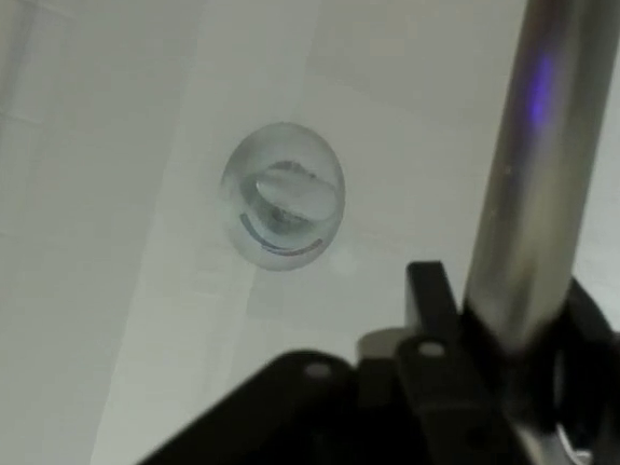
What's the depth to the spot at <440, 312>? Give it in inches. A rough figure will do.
about 6 in
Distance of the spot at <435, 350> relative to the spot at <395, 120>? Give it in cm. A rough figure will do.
about 82 cm
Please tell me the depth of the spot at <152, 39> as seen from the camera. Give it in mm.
about 802 mm
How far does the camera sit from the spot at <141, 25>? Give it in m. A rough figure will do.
about 0.79 m
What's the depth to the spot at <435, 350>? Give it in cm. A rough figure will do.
about 13 cm
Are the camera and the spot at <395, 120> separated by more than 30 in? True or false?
true
